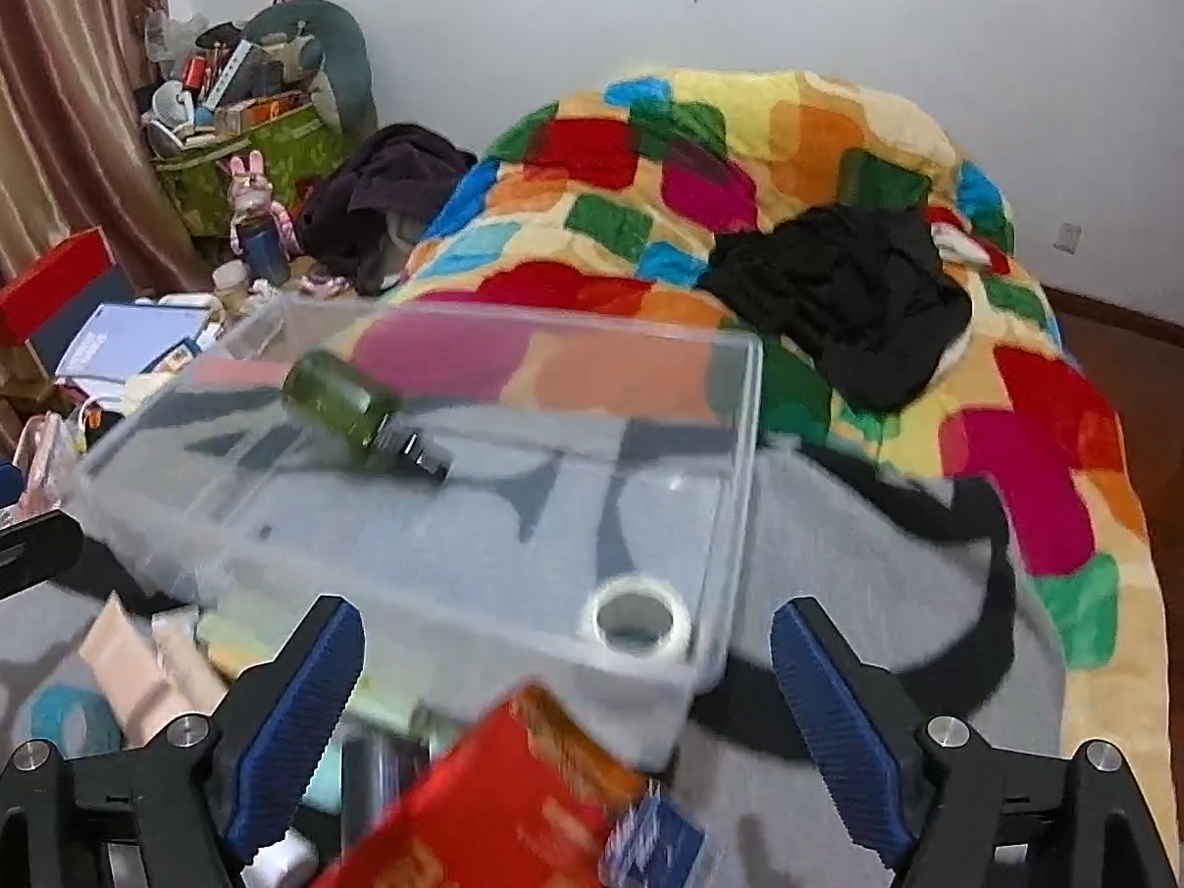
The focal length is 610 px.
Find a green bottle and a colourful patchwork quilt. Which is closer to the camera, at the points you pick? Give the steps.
Green bottle: at (327, 390), depth: about 28.6 cm
Colourful patchwork quilt: at (593, 208), depth: about 71.0 cm
Depths: 28.6 < 71.0
Answer: green bottle
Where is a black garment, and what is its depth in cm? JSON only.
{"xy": [855, 284], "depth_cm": 58.5}
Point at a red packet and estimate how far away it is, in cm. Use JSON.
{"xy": [474, 877], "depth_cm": 12.0}
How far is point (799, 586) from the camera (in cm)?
23.3
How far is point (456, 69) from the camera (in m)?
1.54
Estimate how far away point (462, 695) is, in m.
0.18
